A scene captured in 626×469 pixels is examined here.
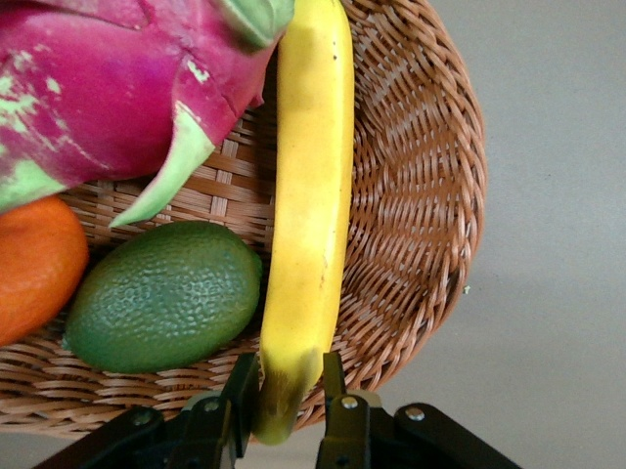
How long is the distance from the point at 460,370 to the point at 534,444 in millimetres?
93

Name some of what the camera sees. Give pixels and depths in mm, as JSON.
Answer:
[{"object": "basket", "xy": [410, 195], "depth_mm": 209}, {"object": "banana", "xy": [307, 214], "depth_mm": 179}, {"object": "avocado", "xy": [160, 294], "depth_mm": 152}]

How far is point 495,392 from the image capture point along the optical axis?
278 mm

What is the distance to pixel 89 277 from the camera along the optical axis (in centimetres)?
15.6

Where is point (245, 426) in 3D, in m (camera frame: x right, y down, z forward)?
(-0.024, 0.067, 0.132)

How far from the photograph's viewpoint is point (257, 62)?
0.442 ft

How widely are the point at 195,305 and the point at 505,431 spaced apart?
10.20 inches

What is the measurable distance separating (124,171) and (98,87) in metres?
0.037

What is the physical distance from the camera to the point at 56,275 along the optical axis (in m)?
0.146

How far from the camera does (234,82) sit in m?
0.132

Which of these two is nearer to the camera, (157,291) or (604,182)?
(157,291)

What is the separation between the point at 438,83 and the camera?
17.8cm

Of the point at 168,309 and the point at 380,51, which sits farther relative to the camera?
the point at 380,51

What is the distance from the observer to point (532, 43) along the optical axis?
0.867 ft

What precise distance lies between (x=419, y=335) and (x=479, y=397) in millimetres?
135

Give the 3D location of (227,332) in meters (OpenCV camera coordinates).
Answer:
(-0.039, 0.043, 0.167)

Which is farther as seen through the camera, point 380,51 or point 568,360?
point 568,360

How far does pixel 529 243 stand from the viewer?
10.84 inches
